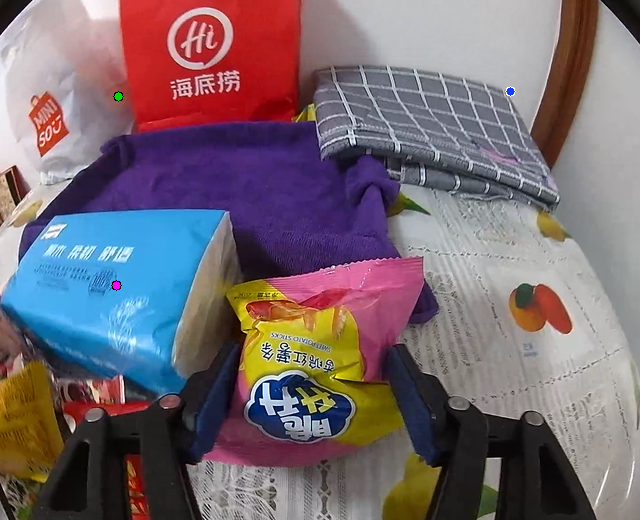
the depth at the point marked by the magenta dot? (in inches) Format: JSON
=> {"value_in": 3.7}
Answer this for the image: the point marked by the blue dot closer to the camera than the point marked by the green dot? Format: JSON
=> {"value": false}
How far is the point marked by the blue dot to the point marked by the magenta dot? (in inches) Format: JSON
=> {"value_in": 23.1}
